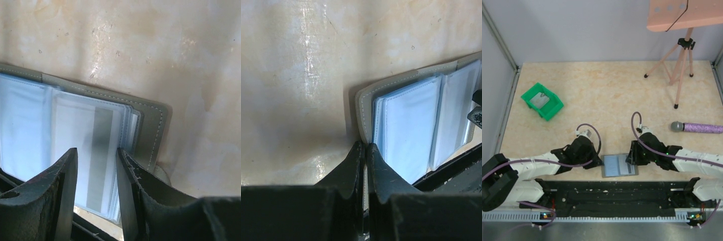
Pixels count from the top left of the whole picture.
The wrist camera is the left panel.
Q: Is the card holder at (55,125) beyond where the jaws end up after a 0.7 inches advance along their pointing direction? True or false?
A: True
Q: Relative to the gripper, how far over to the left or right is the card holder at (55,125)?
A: Left by 3.3 centimeters
